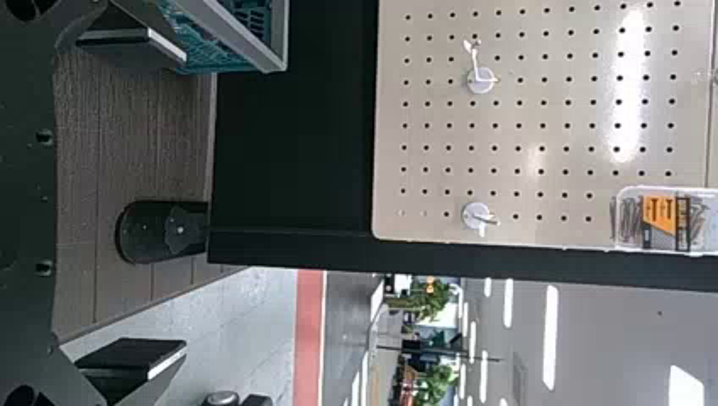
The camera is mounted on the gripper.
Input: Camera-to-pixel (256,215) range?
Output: 0.54 m
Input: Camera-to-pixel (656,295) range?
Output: 2.40 m
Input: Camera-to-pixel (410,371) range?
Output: 5.01 m
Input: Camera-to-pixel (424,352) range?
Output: 5.00 m
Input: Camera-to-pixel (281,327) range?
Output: 2.40 m
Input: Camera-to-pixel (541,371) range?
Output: 3.39 m
